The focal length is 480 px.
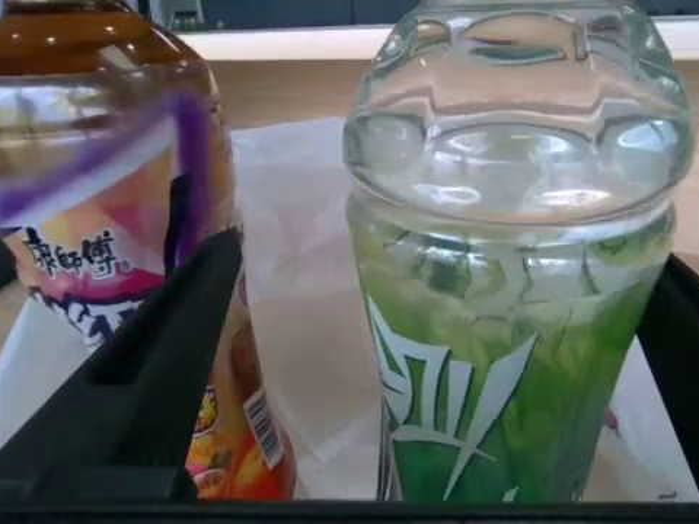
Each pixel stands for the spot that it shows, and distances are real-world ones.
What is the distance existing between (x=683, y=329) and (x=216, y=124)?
0.397 feet

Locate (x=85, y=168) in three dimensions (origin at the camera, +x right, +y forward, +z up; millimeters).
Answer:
(-58, 111, 21)

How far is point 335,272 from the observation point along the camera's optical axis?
266 millimetres

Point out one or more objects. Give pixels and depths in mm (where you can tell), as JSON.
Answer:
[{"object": "upright tea bottle", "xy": [89, 217], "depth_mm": 115}, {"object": "crumpled white plastic shopping bag", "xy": [293, 189], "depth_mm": 232}, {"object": "green-labelled clear bottle", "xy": [511, 189]}]

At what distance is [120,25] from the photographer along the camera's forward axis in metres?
0.119

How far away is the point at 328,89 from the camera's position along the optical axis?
1.411 feet

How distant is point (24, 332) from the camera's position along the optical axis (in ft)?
0.542

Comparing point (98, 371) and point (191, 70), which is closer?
point (98, 371)

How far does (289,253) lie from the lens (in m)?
0.250

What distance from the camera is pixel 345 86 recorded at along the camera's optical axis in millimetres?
424

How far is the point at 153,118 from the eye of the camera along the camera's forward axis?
114 millimetres

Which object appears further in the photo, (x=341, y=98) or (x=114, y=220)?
(x=341, y=98)

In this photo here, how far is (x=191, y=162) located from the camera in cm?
12.4

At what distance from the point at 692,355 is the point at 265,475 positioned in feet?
0.495

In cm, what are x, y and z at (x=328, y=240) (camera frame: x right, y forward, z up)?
(-1.0, 24.9, 1.1)

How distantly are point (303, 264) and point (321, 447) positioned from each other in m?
0.092

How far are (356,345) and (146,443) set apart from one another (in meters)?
0.204

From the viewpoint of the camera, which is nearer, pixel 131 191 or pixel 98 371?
pixel 98 371
